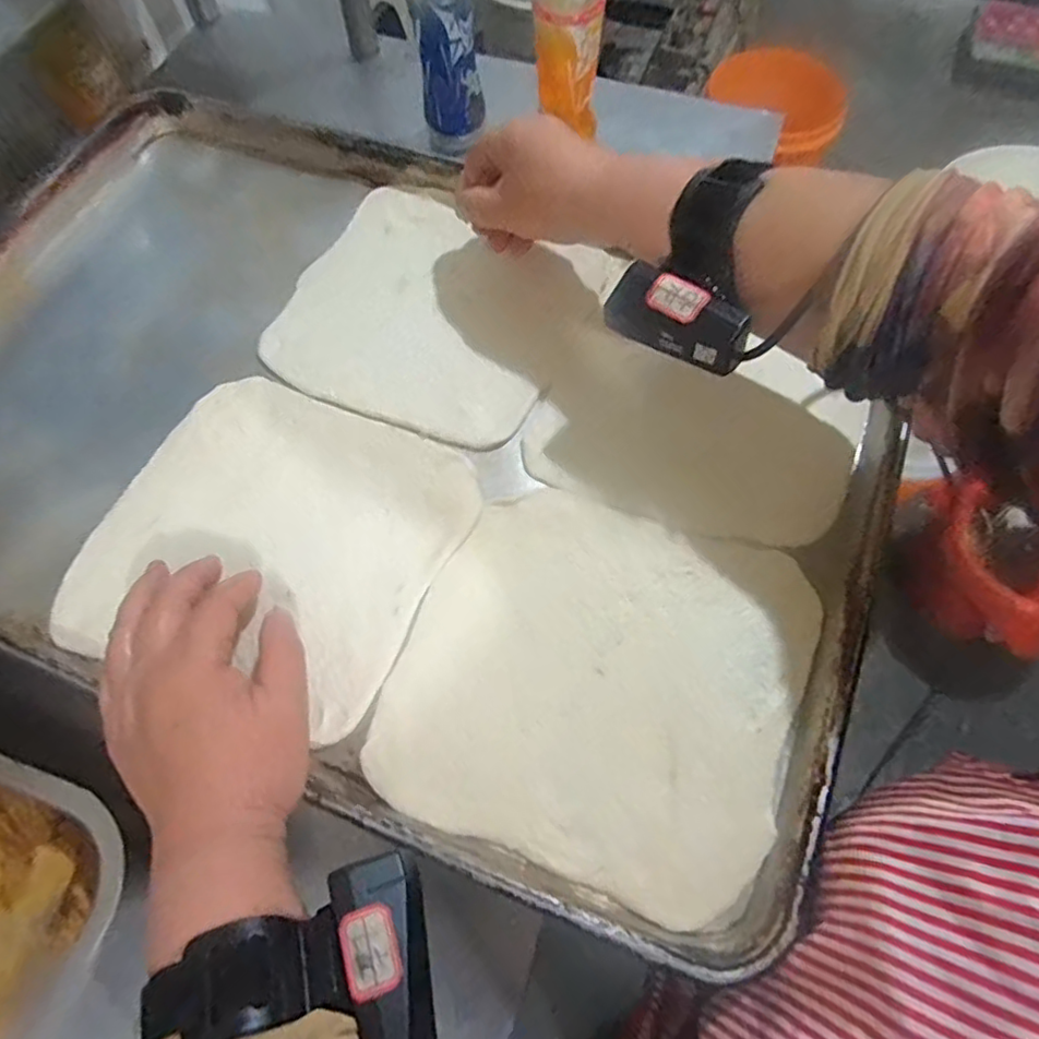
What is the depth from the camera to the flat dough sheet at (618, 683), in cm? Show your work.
Opposite edges: (395, 662), (777, 830)
Actual size across the view ≈ 21.5 cm
Size in pixels = √((777 − 395)² + (830 − 662)²) = 417 px
Focal length ≈ 660 px
Distance from the camera = focal length × actual size ÷ size in pixels = 660 × 21.5 ÷ 417 = 34.0 cm
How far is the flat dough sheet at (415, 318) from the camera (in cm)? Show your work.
Opposite edges: (300, 274), (560, 363)
Actual size across the view ≈ 18.1 cm
Size in pixels = √((560 − 300)² + (363 − 274)²) = 275 px
Distance from the camera = focal length × actual size ÷ size in pixels = 660 × 18.1 ÷ 275 = 43.4 cm
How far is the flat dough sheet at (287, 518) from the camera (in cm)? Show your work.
Opposite edges: (103, 518), (408, 636)
Actual size across the view ≈ 18.7 cm
Size in pixels = √((408 − 103)² + (636 − 518)²) = 327 px
Distance from the camera = focal length × actual size ÷ size in pixels = 660 × 18.7 ÷ 327 = 37.7 cm
